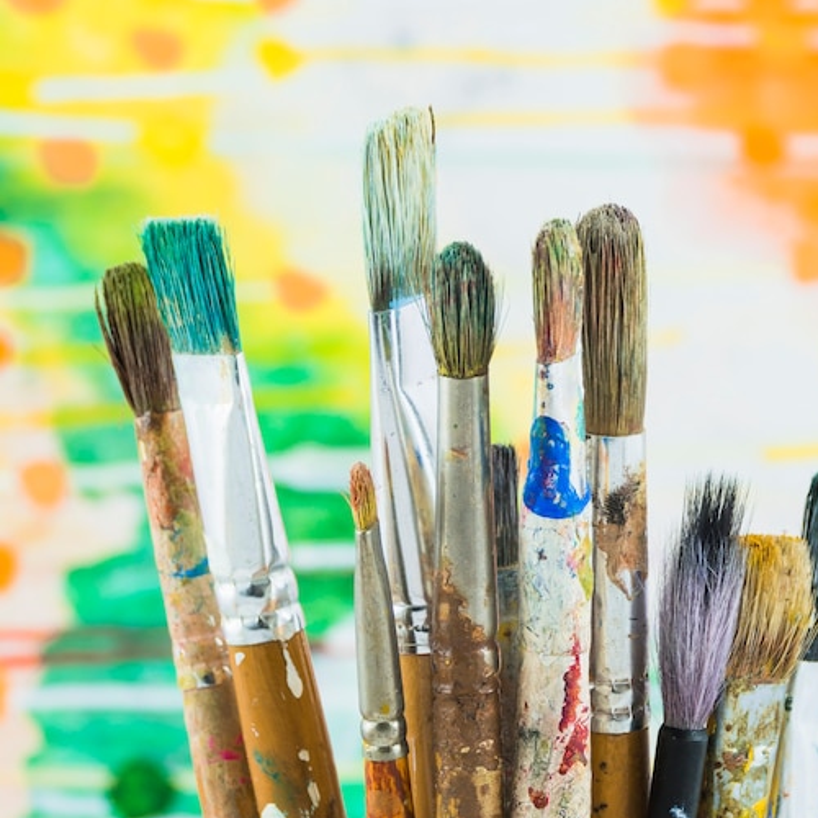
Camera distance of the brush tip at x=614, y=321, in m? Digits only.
0.25
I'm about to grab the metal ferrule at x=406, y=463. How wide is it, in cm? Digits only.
1
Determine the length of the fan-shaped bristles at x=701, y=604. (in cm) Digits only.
4
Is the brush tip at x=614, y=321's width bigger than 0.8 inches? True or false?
False.
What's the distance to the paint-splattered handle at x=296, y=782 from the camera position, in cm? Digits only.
25
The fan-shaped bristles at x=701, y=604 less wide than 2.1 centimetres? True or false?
True.
